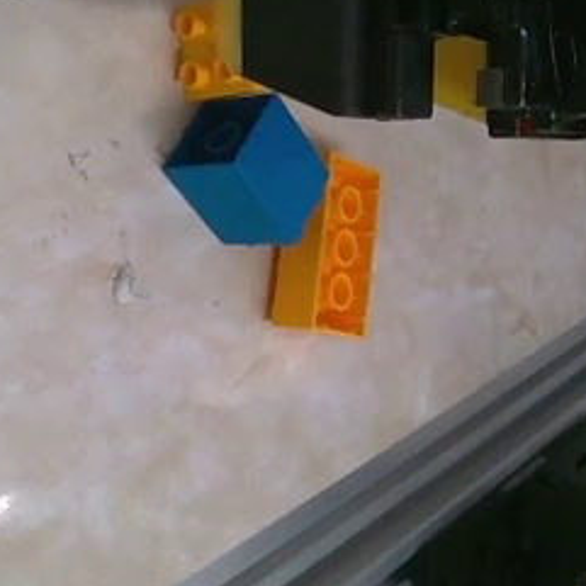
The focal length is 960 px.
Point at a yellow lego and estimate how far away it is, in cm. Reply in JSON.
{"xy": [324, 280], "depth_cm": 34.0}
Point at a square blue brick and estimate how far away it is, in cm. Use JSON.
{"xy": [249, 166], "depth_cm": 29.4}
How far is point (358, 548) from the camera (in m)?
0.39
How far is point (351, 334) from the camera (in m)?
0.35
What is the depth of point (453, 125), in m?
0.44
